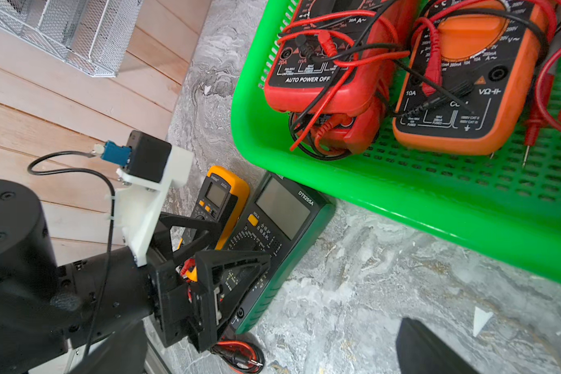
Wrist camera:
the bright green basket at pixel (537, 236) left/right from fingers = 10.6 centimetres right
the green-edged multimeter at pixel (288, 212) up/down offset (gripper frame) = 6.6 centimetres down
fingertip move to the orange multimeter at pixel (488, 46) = 14.3 centimetres right / 8.2 centimetres up / 14.0 centimetres forward
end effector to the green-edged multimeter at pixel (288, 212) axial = 17.9 centimetres
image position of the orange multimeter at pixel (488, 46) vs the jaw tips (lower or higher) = higher
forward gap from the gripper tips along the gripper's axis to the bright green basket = 2.8 centimetres
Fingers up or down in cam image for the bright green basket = up
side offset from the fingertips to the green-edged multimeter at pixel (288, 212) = 1.3 centimetres right
